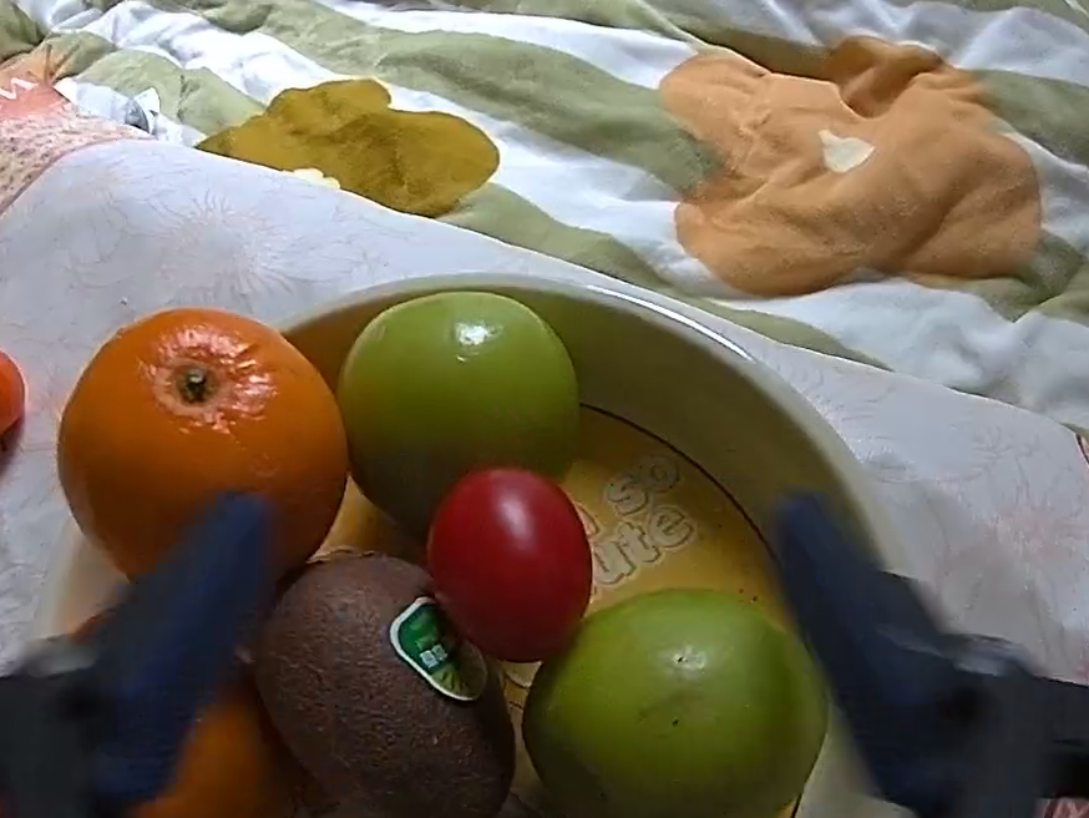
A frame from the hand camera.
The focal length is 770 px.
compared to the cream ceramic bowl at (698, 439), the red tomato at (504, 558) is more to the left in this shot.
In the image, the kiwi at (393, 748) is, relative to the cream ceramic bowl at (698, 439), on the left.
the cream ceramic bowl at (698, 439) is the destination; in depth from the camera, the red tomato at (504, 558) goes farther
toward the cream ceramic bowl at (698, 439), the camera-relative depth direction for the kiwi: farther
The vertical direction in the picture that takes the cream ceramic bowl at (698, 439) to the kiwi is down.
